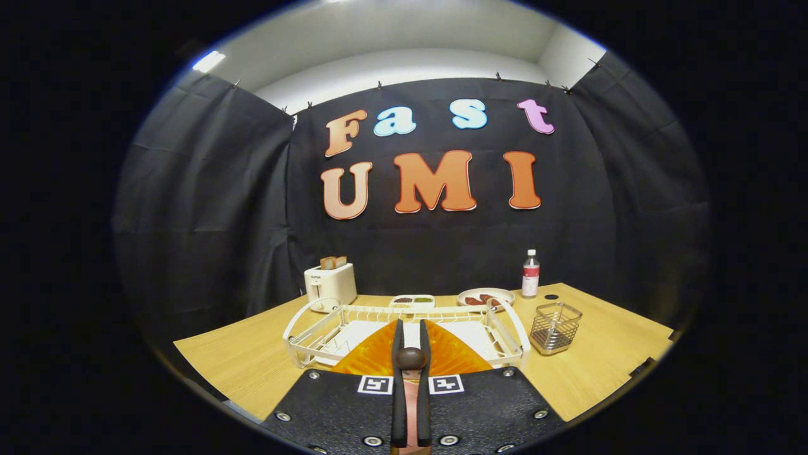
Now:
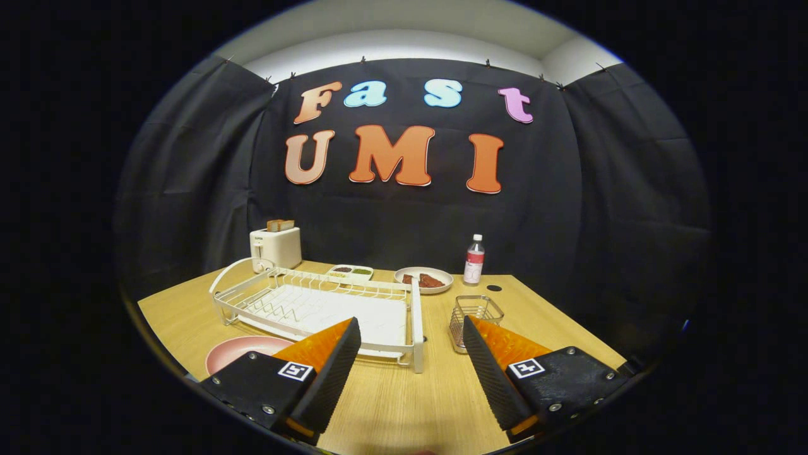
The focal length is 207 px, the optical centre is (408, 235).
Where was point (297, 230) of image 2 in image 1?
[350, 266]
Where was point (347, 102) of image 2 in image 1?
[377, 131]
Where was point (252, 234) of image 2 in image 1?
[307, 272]
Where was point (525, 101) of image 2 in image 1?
[543, 111]
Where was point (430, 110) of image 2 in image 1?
[461, 133]
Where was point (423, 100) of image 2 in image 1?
[452, 123]
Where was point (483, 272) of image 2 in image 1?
[539, 283]
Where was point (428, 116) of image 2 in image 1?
[460, 139]
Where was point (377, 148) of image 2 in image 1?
[419, 177]
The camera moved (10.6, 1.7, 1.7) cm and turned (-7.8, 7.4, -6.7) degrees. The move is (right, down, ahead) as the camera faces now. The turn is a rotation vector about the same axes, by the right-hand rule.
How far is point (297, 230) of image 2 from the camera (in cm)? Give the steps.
Same point in image 1: (350, 266)
Lens distortion: too large to triangulate
Depth ≈ 69.8 cm
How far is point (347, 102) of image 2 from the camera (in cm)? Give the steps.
Same point in image 1: (377, 131)
Lens distortion: too large to triangulate
Depth ≈ 76.3 cm
